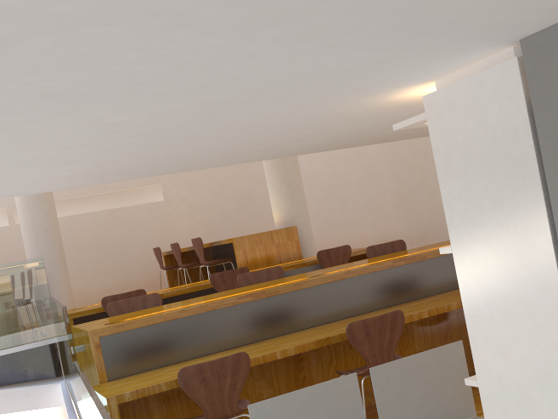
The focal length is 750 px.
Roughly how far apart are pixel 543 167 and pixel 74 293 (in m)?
10.2

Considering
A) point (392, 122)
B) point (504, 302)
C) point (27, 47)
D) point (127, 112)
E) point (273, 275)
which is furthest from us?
point (273, 275)

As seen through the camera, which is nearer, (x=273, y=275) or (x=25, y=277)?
(x=273, y=275)

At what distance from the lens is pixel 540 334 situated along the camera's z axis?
154cm

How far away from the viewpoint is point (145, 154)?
6.95ft

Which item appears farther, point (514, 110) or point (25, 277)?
point (25, 277)

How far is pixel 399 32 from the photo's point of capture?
48.0 inches

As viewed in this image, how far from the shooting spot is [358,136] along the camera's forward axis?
269 cm

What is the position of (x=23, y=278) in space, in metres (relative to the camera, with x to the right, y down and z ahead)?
(-2.40, 0.65, 7.30)

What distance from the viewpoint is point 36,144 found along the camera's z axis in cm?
165

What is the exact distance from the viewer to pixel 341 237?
11358 mm

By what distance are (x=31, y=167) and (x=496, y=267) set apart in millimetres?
1184

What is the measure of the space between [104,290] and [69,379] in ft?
18.2

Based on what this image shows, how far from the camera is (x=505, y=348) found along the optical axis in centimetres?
165

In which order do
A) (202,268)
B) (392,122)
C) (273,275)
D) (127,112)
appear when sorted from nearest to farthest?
(127,112) → (392,122) → (273,275) → (202,268)

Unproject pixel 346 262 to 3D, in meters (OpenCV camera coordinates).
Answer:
(0.67, 0.53, 7.51)

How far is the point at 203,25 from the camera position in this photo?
99cm

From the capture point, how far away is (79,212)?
11387mm

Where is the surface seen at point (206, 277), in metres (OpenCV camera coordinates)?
(-1.06, 1.01, 11.25)

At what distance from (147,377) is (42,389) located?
11.1 feet

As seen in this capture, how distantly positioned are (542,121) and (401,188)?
8.24 metres

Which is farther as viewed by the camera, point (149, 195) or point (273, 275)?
point (149, 195)

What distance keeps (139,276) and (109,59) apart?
416 inches
